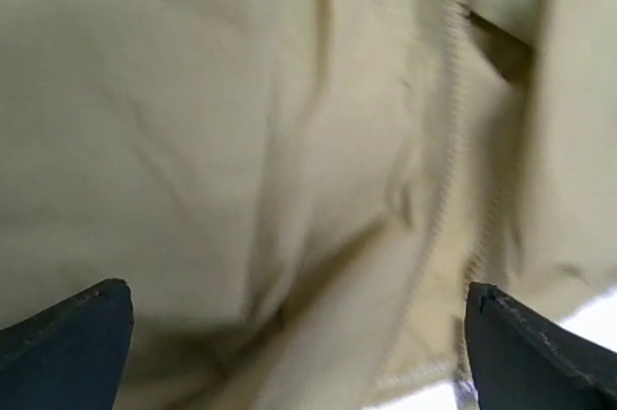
Operator: Quick one: fingertip distance to the jacket?
Robot: Around 2.1 inches.
